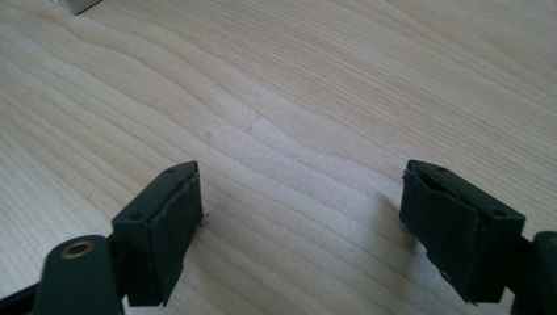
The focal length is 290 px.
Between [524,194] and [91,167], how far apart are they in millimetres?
171

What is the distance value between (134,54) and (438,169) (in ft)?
0.48

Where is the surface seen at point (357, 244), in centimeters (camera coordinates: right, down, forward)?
(2.8, 3.1, 10.0)

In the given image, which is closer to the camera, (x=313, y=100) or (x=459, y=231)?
(x=459, y=231)

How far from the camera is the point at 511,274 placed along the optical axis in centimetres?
6.1

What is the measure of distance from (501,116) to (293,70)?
0.10 metres

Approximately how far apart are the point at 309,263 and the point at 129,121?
0.10m

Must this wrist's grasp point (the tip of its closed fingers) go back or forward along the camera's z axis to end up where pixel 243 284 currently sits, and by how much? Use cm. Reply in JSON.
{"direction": "back", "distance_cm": 1.8}

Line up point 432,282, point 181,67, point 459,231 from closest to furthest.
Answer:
1. point 459,231
2. point 432,282
3. point 181,67

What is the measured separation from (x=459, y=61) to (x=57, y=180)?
7.52 inches

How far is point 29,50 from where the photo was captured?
0.14 m

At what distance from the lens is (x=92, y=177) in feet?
0.36

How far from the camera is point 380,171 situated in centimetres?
11.4

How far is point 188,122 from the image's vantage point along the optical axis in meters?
0.12

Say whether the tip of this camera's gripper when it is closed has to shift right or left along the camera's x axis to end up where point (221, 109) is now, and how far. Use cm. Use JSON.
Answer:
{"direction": "left", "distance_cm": 3.4}

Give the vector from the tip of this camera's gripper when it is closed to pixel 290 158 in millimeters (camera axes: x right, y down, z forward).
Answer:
(-3, -8, 4)

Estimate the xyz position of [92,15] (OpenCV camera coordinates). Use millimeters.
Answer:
(-104, -81, 159)

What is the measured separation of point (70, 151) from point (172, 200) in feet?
0.25

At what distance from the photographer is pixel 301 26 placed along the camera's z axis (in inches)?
6.10

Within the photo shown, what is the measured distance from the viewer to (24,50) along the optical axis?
14.5 centimetres

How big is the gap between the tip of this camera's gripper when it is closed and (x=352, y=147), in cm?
2.7

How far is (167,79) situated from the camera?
0.447 feet

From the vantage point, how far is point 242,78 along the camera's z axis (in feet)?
0.45

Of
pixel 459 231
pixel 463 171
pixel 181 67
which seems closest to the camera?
pixel 459 231

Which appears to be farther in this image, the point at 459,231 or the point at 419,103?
the point at 419,103

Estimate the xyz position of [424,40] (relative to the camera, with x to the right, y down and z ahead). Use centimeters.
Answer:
(7.9, -6.3, 15.1)
